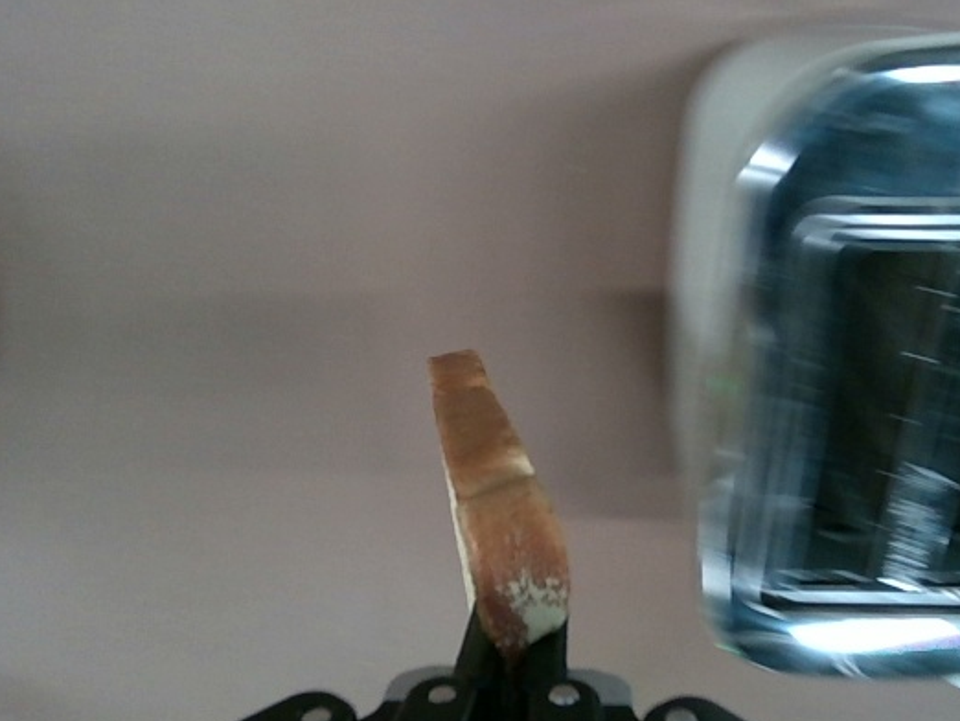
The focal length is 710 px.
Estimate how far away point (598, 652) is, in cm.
55.0
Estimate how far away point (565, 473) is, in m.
0.47
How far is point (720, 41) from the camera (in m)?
0.35
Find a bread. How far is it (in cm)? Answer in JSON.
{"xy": [502, 515], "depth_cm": 14.1}
